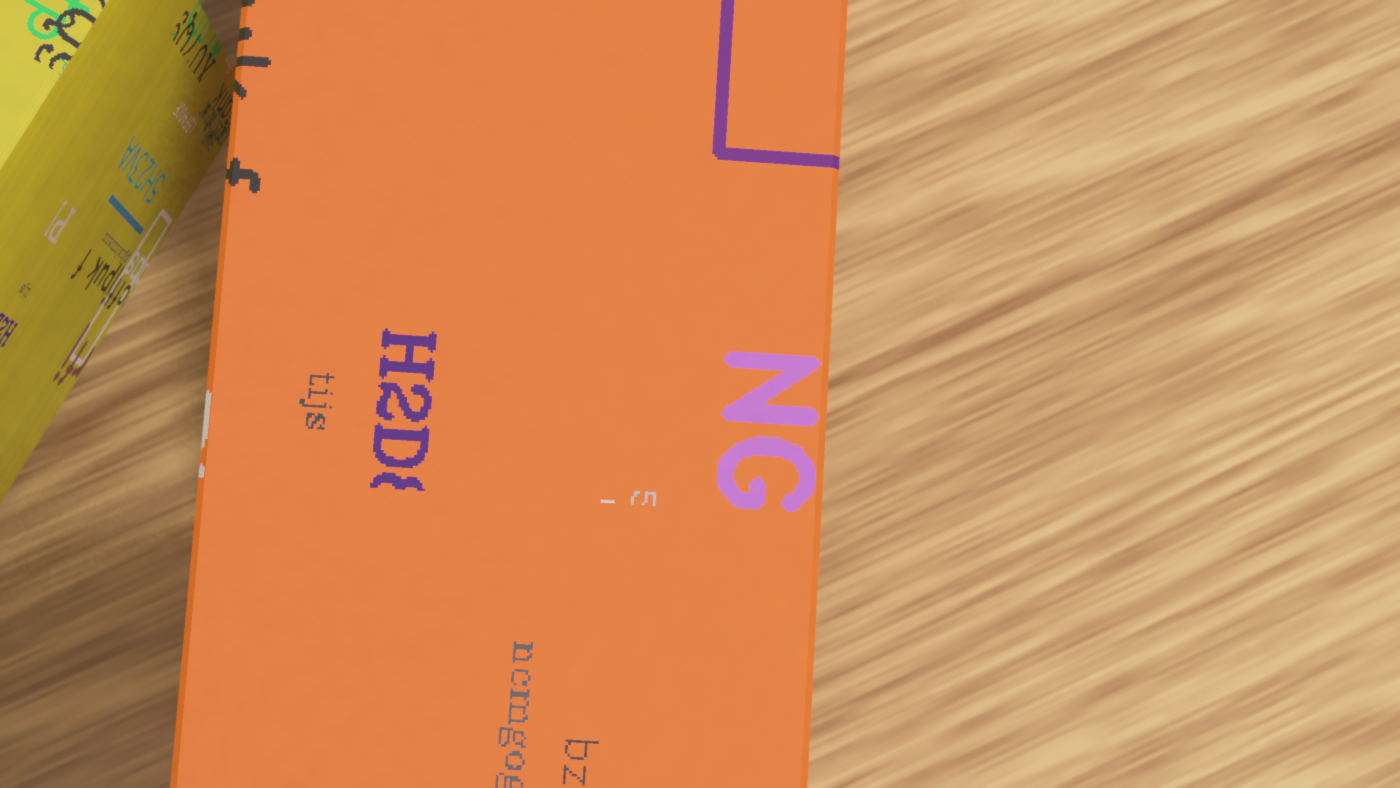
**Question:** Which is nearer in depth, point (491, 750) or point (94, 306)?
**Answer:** point (491, 750)

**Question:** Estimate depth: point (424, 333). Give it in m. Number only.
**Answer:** 0.244

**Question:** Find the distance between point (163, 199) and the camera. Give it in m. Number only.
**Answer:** 0.310

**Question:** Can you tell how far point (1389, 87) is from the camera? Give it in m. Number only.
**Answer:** 0.334

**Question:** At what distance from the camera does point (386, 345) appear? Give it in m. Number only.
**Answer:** 0.243

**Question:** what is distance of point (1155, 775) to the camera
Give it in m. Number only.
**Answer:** 0.318

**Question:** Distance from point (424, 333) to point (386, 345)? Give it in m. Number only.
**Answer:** 0.004

